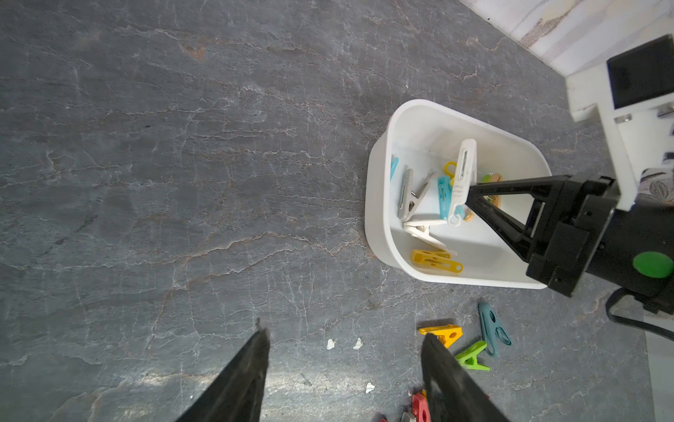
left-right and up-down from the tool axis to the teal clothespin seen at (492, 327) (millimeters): 184 to the right, 163 down
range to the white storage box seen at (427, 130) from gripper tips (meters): 0.239
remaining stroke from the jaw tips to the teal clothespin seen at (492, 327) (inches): 5.3
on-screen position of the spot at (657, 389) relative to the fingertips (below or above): below
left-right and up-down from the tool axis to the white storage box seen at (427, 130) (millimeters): 97 to the right, 41 up
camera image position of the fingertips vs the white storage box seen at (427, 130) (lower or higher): lower
